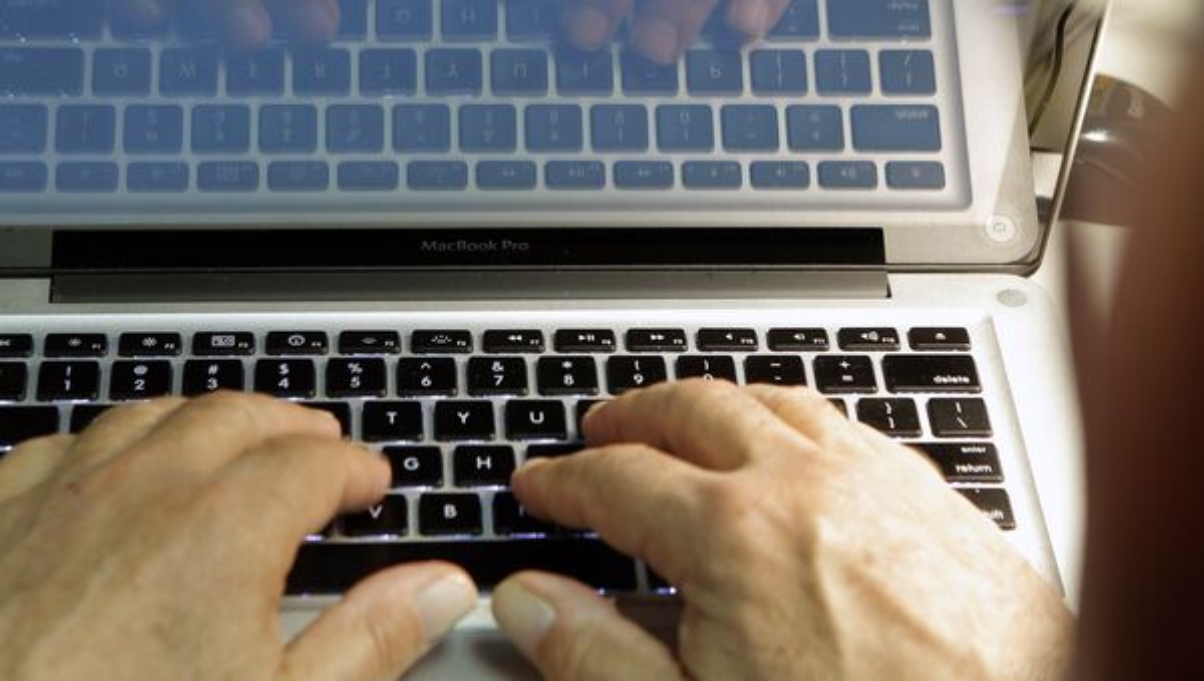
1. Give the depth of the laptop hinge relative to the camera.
0.543 metres
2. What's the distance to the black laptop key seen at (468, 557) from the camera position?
0.486 metres
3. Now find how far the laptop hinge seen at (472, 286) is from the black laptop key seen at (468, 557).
0.091 metres
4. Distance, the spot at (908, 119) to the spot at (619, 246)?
0.090 metres
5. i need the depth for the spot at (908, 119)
0.547 metres
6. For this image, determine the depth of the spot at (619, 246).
0.544 metres
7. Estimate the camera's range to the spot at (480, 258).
0.543 metres
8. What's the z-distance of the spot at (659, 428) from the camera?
0.487 metres
